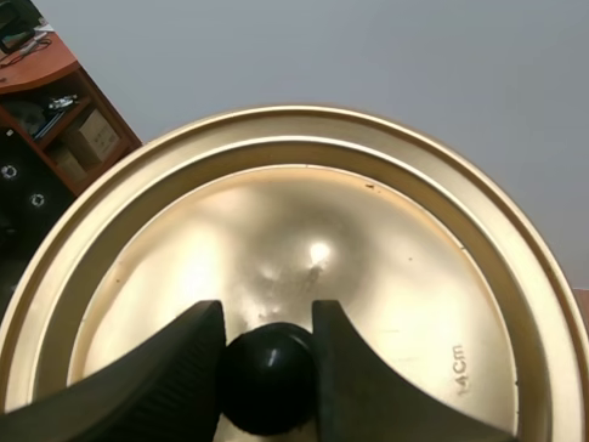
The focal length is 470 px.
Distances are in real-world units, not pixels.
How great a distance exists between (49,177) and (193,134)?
7.208 feet

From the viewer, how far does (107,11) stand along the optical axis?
15.47 inches

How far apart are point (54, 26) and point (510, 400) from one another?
0.45m

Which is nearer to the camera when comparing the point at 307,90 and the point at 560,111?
the point at 560,111

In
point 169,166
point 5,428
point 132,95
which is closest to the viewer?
point 5,428

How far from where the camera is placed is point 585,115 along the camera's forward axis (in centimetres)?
33.7

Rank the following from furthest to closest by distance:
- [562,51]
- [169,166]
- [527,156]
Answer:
[527,156]
[562,51]
[169,166]

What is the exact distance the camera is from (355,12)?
12.99 inches

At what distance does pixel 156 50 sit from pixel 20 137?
185.3 cm

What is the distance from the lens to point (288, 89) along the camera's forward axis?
40.4cm

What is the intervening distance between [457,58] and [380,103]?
7.3 cm

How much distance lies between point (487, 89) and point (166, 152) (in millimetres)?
273

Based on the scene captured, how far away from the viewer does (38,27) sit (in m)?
2.20

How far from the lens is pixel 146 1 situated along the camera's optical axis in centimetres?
37.6

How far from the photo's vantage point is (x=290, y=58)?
379 mm

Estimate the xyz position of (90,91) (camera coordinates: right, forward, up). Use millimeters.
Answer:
(-1044, 2438, 665)

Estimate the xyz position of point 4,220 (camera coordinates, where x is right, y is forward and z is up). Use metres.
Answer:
(-1.339, 2.239, 0.005)

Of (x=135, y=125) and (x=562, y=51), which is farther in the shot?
(x=135, y=125)

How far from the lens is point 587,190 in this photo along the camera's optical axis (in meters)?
0.39

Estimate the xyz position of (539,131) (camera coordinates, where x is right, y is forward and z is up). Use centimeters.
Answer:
(19.4, 36.0, 7.1)

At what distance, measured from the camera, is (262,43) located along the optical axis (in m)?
0.37

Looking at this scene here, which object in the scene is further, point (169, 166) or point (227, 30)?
point (227, 30)

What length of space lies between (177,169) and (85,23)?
321mm
